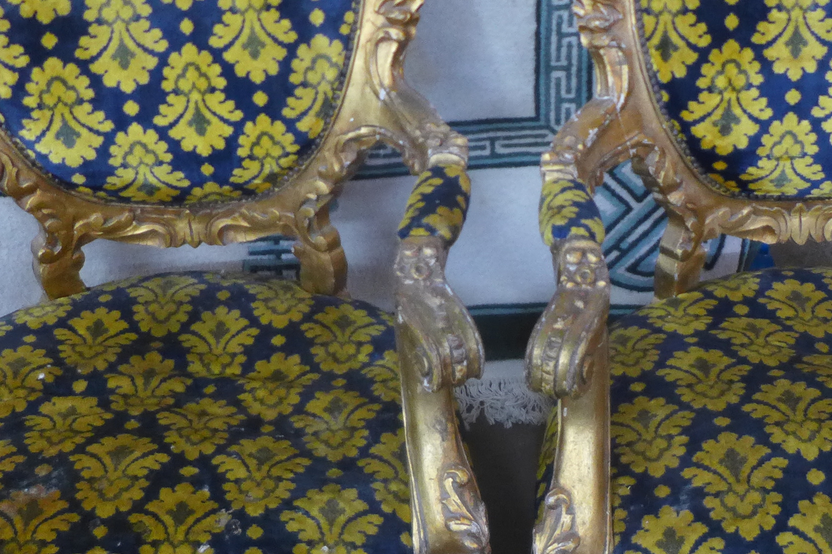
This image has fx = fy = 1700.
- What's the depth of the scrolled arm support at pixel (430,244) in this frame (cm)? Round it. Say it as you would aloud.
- One hundred forty-two centimetres
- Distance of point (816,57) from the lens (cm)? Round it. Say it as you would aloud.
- One hundred sixty-five centimetres
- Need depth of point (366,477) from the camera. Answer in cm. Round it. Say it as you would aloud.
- One hundred forty-six centimetres
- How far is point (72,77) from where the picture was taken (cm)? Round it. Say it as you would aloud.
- One hundred sixty-five centimetres
